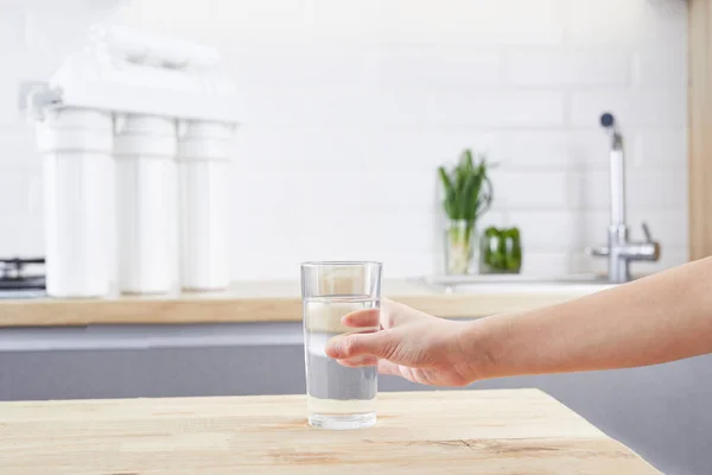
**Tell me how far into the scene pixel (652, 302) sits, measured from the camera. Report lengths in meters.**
From the lens, pixel (652, 302) is about 1.27 m away.

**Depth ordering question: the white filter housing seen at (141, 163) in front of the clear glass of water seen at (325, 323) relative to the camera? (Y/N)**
N

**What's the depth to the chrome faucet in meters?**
In camera coordinates, the chrome faucet has a depth of 2.27 m.

